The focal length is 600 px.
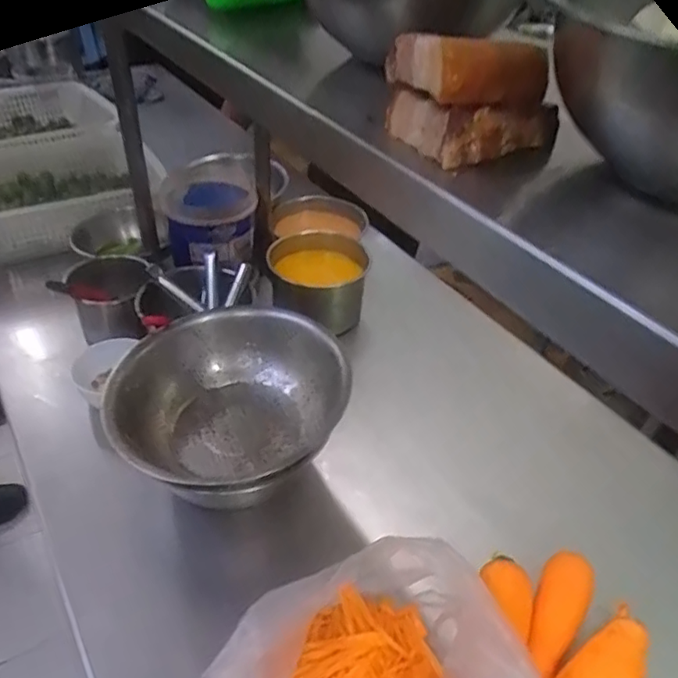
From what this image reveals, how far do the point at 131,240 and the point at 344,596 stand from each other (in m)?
0.757

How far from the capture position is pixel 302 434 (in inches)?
27.14

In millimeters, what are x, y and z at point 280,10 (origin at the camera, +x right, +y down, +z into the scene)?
(-55, -311, 570)

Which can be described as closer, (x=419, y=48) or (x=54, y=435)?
(x=419, y=48)

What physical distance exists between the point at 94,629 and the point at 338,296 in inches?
25.71

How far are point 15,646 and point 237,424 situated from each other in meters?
1.091

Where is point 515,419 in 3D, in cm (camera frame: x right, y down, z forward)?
(23.2, 10.6, 78.9)

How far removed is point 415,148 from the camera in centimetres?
29.8

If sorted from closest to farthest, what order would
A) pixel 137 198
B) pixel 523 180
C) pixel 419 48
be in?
pixel 419 48 → pixel 523 180 → pixel 137 198

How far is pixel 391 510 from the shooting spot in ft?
2.335

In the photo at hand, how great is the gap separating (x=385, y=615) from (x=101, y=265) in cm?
67.8

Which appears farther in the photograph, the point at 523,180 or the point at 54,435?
the point at 54,435

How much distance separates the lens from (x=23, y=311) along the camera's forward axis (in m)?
1.125

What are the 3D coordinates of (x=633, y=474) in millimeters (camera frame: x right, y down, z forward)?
(378, 174, 773)

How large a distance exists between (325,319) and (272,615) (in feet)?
1.643

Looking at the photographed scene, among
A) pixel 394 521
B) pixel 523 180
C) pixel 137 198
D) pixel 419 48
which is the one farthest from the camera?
pixel 137 198

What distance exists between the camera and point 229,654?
46.6 centimetres

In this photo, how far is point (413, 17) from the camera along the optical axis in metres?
0.372

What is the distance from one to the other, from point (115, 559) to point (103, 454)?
0.195 m

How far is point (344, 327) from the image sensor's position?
960mm

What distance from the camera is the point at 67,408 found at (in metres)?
0.818

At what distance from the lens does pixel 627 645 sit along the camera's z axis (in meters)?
0.542

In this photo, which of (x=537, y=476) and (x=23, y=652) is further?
(x=23, y=652)
